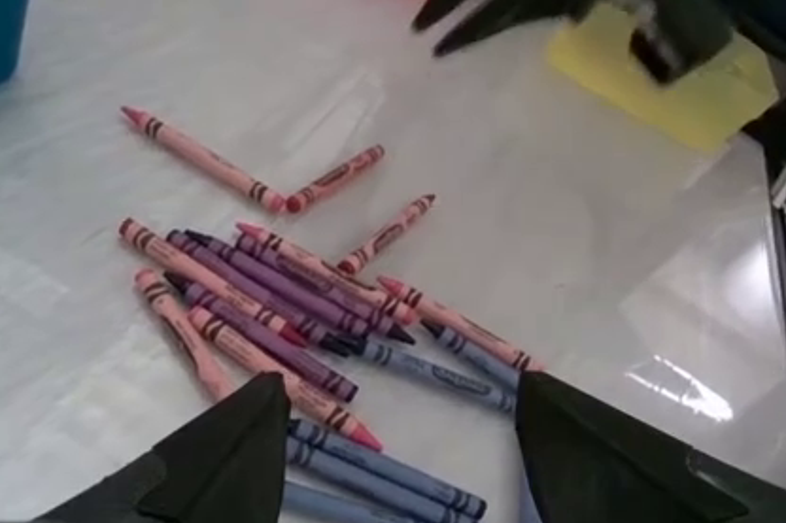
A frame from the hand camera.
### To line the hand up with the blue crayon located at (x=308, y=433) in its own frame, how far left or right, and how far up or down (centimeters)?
In the tool frame, pointing the fingers straight at the blue crayon located at (x=308, y=433) calls for a shift of 2.4 centimeters to the left and 6.7 centimeters down.

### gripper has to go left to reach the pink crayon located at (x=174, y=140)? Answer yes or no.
yes

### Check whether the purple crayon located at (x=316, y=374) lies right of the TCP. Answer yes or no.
no

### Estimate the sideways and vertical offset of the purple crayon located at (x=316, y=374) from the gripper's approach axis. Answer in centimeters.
The sideways and vertical offset from the gripper's axis to the purple crayon located at (x=316, y=374) is 2.2 centimeters to the left and 5.6 centimeters down.

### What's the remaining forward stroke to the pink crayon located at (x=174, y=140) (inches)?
8.4 inches in the pointing direction.

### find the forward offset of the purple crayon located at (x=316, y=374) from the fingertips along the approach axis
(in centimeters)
Roughly 12.2 centimeters.

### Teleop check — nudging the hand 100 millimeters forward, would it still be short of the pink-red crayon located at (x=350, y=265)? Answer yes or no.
yes

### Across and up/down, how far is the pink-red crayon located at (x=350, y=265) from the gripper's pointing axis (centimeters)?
You'd move 0.8 centimeters to the left and 3.0 centimeters down.

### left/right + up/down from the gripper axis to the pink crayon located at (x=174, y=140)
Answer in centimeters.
Aligning the claw with the pink crayon located at (x=174, y=140) in the gripper's own frame takes 9.5 centimeters to the left and 2.6 centimeters up.

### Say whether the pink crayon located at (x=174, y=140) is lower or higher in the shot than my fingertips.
The pink crayon located at (x=174, y=140) is higher in the shot.

